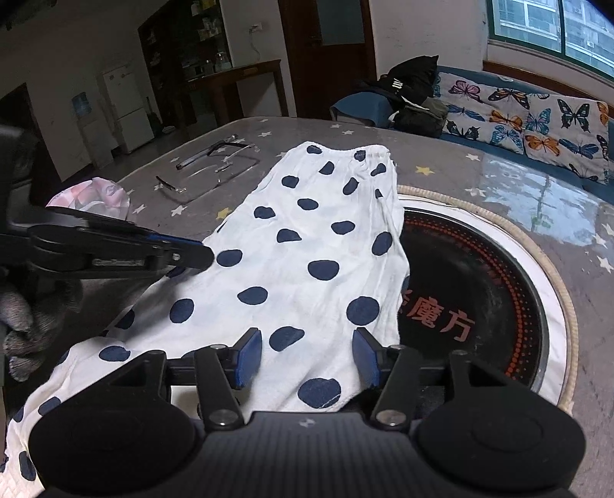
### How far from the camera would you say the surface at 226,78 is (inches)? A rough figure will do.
78 inches

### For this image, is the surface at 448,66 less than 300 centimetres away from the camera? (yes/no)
Yes

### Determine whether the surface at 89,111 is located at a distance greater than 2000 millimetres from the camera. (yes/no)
Yes

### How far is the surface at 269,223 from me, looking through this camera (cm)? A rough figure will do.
25 centimetres

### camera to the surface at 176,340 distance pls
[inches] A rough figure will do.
7 inches

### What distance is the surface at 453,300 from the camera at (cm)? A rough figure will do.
19 centimetres

